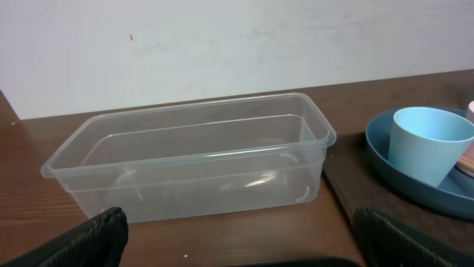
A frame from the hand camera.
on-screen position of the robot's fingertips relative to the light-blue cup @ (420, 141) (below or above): Below.
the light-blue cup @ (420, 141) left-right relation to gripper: Right.
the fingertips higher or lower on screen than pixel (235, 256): Higher.
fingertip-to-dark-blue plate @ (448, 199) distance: 25 centimetres.
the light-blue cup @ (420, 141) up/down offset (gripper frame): Down by 4 centimetres.
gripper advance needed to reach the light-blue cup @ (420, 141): 15 centimetres.
